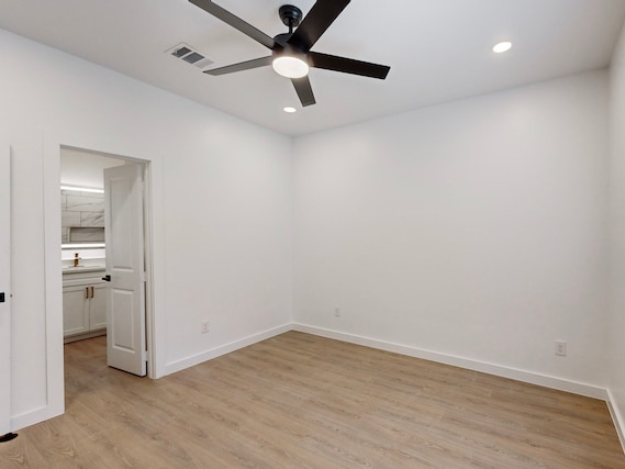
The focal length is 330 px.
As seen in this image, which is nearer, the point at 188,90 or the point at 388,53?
the point at 388,53

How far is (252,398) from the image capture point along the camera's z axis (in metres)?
2.88

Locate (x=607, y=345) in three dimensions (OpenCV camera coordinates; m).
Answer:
(2.50, 0.94, 2.95)

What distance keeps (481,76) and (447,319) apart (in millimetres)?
2464

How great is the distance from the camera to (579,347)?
3.11m

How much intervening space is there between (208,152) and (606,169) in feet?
12.5

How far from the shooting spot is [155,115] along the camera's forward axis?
10.6 feet

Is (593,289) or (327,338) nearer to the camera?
(593,289)

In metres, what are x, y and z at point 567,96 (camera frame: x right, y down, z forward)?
(2.31, -1.26, 3.15)

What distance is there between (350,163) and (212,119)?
71.4 inches

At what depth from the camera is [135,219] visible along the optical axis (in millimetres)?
3307

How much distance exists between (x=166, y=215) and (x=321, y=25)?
234cm

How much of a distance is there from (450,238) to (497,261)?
50 cm

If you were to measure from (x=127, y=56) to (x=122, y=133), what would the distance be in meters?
0.65

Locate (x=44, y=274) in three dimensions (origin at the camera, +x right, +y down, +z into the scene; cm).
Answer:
(-205, 30, 247)

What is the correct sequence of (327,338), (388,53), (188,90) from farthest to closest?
1. (327,338)
2. (188,90)
3. (388,53)

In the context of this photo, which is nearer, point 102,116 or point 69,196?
point 102,116

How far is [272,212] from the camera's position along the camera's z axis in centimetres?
469

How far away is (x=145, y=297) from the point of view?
129 inches

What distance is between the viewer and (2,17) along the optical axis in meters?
2.16

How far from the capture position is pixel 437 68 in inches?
118

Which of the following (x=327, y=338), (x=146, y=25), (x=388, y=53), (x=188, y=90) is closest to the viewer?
(x=146, y=25)

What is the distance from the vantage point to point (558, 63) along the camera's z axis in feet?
9.59
